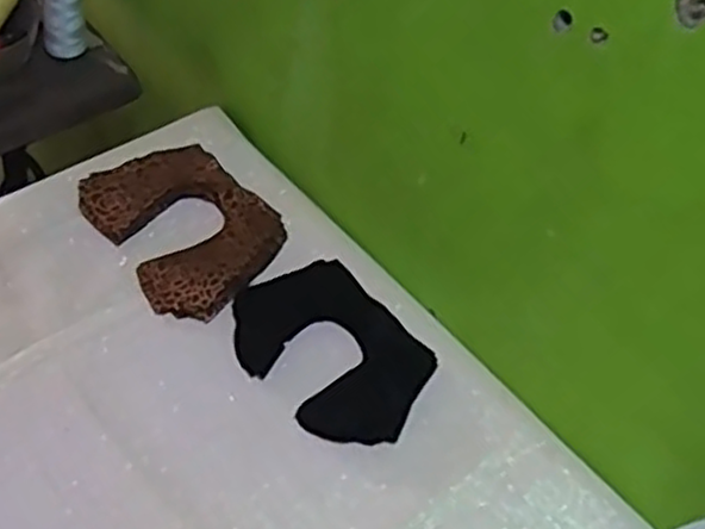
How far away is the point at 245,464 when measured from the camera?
62.0cm

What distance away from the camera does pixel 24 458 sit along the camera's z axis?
58.1cm

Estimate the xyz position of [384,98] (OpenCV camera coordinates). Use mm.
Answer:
(21, -130, 667)

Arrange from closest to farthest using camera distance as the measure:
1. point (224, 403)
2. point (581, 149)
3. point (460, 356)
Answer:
point (581, 149), point (224, 403), point (460, 356)

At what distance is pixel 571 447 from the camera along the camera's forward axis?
686 mm

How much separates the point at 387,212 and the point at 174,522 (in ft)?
1.007

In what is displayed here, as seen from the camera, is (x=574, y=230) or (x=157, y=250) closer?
(x=574, y=230)

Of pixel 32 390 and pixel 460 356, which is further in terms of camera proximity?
pixel 460 356

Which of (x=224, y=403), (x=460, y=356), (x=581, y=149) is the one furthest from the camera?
(x=460, y=356)

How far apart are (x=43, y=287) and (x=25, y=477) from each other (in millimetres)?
166

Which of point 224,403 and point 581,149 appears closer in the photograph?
point 581,149

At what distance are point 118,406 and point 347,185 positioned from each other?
0.907 ft

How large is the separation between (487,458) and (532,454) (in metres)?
0.036

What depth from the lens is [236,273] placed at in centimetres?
71.2

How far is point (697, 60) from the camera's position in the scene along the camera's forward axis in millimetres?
494

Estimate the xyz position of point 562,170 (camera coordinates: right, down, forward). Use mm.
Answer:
(133, -63, 592)

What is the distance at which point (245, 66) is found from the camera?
0.801 m

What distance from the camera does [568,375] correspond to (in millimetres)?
665

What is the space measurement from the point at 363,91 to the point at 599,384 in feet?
0.906

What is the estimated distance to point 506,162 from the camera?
618mm

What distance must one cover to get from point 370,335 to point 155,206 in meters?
0.218

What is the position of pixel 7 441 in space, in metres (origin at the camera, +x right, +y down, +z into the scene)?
(-0.253, 0.131, 0.585)

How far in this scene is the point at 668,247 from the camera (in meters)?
0.570
